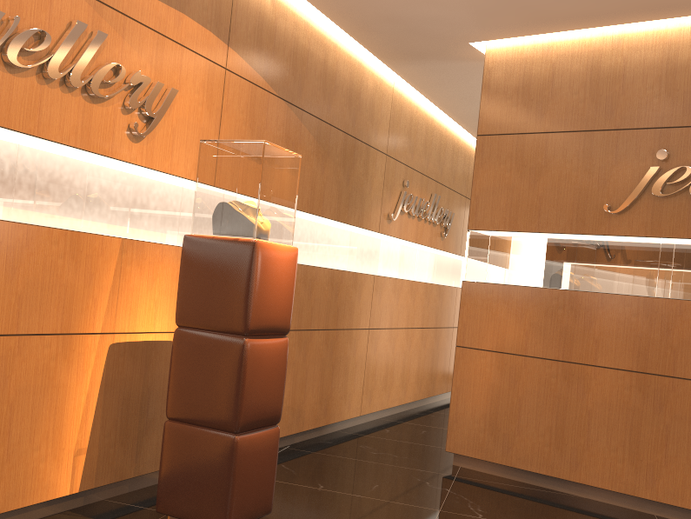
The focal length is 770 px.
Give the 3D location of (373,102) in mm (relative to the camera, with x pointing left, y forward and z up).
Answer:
(-248, 6999, 1415)

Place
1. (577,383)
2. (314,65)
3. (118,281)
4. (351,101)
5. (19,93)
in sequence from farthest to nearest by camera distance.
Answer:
(351,101), (314,65), (577,383), (118,281), (19,93)

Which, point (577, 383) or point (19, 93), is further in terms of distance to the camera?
point (577, 383)

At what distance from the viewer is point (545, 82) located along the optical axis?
231 inches

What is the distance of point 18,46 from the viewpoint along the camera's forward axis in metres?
3.33

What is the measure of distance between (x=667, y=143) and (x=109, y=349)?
388 centimetres

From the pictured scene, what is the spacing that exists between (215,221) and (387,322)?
403cm

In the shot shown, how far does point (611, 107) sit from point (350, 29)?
204 cm

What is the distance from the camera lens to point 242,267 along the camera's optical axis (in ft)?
12.6

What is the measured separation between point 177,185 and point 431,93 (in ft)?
12.9

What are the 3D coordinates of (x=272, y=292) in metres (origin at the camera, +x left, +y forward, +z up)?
(0.38, 3.95, -0.17)

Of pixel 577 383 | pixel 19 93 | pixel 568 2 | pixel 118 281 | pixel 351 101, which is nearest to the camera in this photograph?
pixel 19 93

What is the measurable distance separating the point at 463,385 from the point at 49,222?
3542mm

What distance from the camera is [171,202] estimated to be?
4460 mm

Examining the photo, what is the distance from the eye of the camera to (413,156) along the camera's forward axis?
8.05 metres

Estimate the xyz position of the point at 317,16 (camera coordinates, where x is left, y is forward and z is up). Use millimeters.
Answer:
(214, 5914, 1845)

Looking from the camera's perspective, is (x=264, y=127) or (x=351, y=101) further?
(x=351, y=101)

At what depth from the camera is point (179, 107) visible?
14.6 feet

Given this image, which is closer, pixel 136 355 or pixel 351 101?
pixel 136 355

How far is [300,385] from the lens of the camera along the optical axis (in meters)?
6.11

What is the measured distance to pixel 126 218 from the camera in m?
4.11

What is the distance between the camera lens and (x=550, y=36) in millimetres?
5882

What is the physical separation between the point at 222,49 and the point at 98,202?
57.1 inches
